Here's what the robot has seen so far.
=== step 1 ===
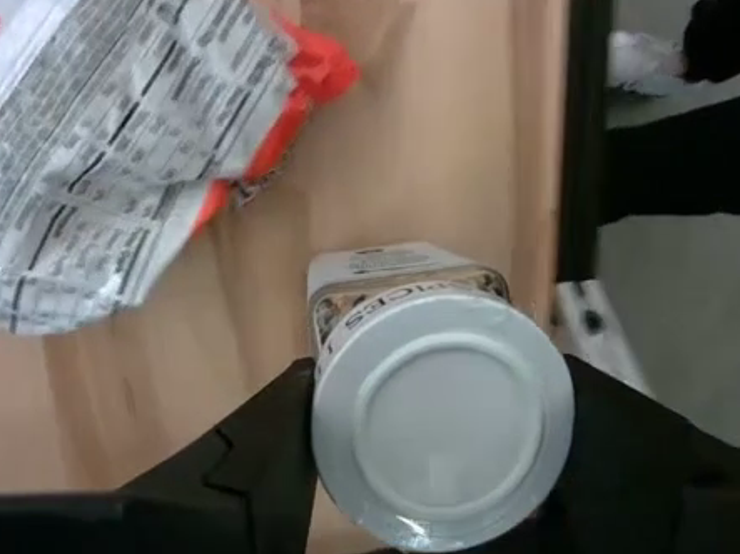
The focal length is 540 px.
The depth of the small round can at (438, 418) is 8.8cm.
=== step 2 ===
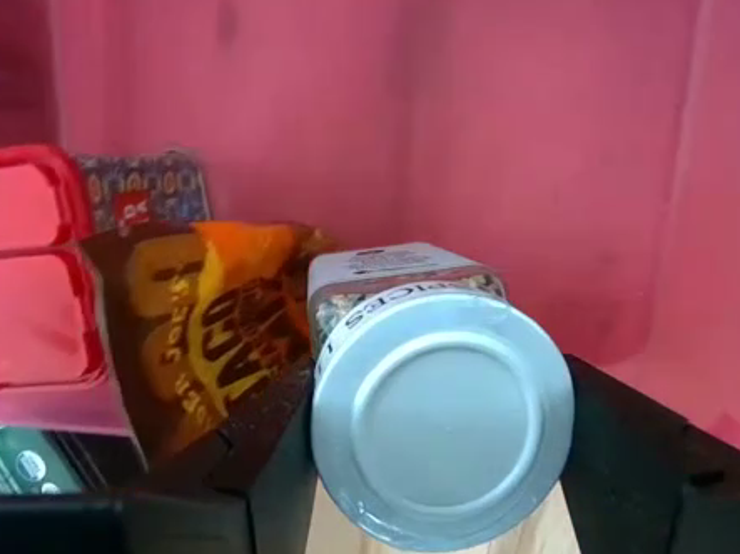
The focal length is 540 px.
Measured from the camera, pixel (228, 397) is 13.4cm away.
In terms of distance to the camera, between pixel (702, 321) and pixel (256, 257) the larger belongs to pixel (702, 321).
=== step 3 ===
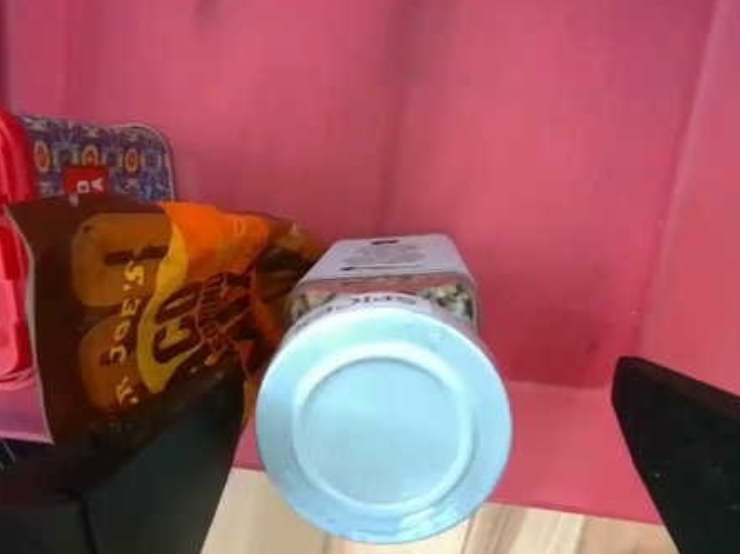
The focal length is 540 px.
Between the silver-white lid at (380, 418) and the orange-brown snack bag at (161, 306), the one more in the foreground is the silver-white lid.
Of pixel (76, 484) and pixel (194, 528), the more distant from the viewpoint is pixel (194, 528).
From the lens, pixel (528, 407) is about 20.0cm away.
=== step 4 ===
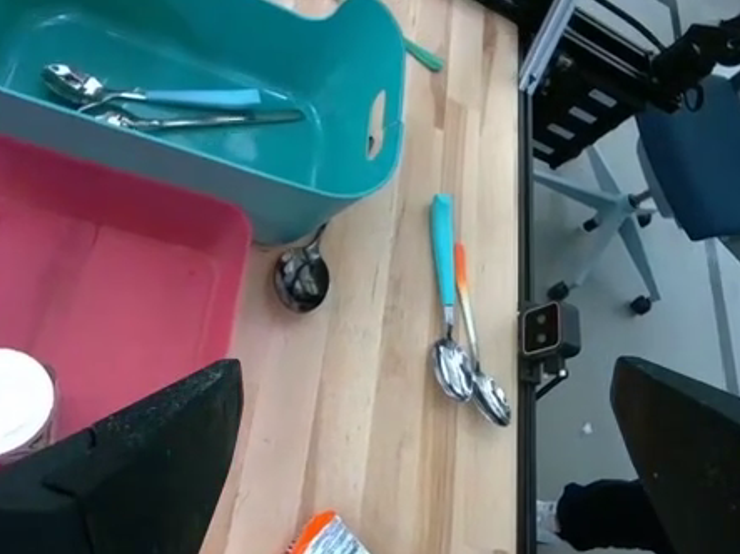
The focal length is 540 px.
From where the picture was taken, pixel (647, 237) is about 202.5cm away.
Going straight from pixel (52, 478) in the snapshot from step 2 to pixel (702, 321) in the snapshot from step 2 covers 26.2cm.
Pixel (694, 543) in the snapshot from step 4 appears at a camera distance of 8.2cm.
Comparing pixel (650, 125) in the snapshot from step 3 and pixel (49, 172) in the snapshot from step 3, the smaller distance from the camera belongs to pixel (49, 172) in the snapshot from step 3.
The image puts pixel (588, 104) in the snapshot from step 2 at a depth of 19.0cm.
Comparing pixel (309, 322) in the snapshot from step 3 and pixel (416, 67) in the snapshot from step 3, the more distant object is pixel (416, 67) in the snapshot from step 3.
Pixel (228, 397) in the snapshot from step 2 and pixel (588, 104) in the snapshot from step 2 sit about 15.5cm from each other.
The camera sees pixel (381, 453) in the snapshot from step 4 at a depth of 40.5cm.
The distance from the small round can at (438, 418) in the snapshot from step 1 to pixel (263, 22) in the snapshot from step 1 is 11.8cm.
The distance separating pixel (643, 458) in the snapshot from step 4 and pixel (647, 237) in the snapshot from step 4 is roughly 218.3cm.
